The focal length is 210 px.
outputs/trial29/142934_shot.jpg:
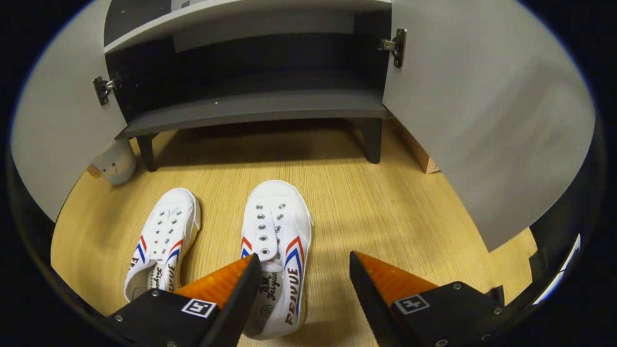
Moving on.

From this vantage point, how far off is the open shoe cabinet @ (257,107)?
About 26.4 cm.
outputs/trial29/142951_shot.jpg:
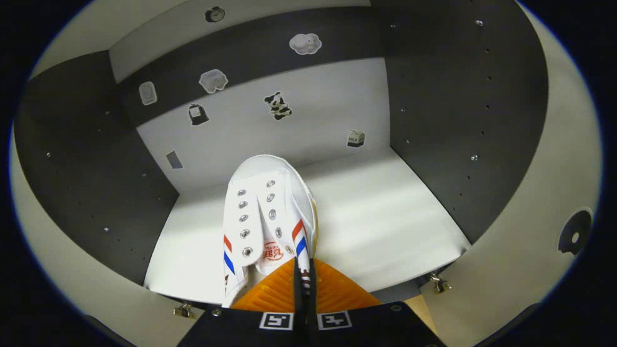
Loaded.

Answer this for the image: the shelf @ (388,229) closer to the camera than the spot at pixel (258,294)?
No.
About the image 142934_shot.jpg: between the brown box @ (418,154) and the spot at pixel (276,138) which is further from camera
The spot at pixel (276,138).
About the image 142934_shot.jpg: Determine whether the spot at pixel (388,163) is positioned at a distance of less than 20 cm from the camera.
No.
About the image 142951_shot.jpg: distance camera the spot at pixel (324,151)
About 38.6 cm.
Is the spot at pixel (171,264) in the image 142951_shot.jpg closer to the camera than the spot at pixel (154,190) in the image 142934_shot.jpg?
Yes.
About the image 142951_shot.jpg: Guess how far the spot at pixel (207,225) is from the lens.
About 31.2 cm.
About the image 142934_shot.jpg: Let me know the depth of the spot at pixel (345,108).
About 25.5 cm.
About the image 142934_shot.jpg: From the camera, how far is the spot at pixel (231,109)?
About 26.5 cm.
